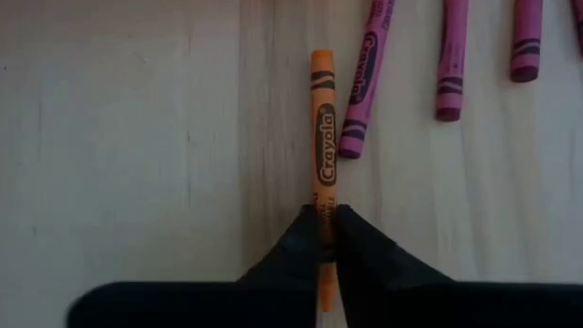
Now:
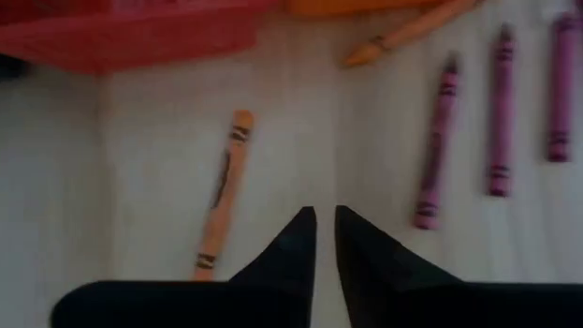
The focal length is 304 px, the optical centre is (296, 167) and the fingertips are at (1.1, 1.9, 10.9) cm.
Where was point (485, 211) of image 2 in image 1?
[430, 139]
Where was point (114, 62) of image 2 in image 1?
out of view
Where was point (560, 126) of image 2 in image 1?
[526, 32]
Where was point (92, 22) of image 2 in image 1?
out of view
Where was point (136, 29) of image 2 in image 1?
out of view
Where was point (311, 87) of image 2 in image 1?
out of view
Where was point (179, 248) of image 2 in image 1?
out of view
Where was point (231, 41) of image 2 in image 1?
out of view
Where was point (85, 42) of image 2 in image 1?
out of view
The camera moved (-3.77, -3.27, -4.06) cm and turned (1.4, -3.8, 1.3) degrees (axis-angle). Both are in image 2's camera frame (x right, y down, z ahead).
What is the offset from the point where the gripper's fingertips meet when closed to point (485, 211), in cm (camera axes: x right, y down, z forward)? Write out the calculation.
Match in image 1: (430, 139)
Lens distortion: small
Without the rotation = (430, 139) rotated by (-1.4, 3.8, -1.3) degrees = (454, 142)
Disparity in y = 142 - 211 = -69 px
Pixels from centre = 142 - 167 = -25 px
Depth = (focal length × move down - pixels from centre × move ahead) / disparity = (304 × (-3.27) - (-25) × (-4.06)) / (-69) = (-994.08 - 101.5) / (-69) = -1095.58 / (-69) = 15.9 cm
Right of the camera = (x - centre x) × depth / focal length = (485 - 296) × 15.9 / 304 = 9.9 cm
Down from the camera = (y - centre y) × depth / focal length = (211 - 167) × 15.9 / 304 = 2.3 cm
From the fingertips = (right, down, depth) - fingertips = (9.9, 2.3, 15.9) - (1.1, 1.9, 10.9) = (8.8, 0.4, 5.0) cm
Would the fingertips close on that exact spot? no
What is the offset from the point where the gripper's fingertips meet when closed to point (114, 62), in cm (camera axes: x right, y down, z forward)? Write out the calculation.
Match in image 1: out of view, so can't triangulate
Depth ≈ 13.4 cm
Right of the camera = (x - centre x) × depth / focal length = (114 - 296) × 13.4 / 304 = -8.0 cm
Down from the camera = (y - centre y) × depth / focal length = (62 - 167) × 13.4 / 304 = -4.6 cm
From the fingertips = (right, down, depth) - fingertips = (-8.0, -4.6, 13.4) - (1.1, 1.9, 10.9) = (-9.1, -6.5, 2.5) cm
Would the fingertips close on that exact spot? no
